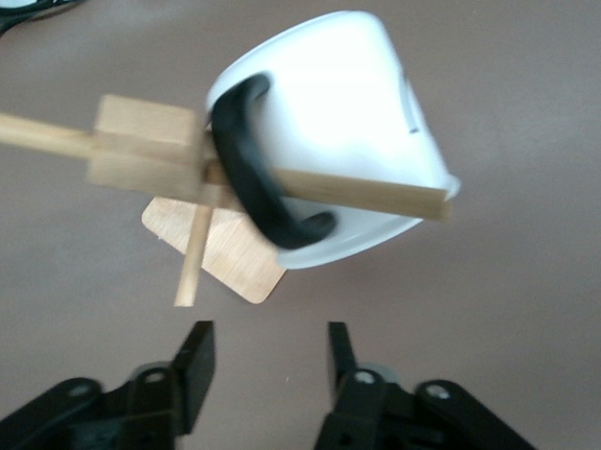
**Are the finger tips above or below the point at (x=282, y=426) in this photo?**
The finger tips appear above the point at (x=282, y=426) in the photo.

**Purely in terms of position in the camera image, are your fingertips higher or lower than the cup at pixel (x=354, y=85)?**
In the camera image, the fingertips appear lower than the cup at pixel (x=354, y=85).

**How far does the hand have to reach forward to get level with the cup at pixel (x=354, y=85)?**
Around 0.7 cm to go.

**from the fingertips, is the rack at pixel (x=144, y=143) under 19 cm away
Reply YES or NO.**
YES.

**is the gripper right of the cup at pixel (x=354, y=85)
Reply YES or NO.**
NO.

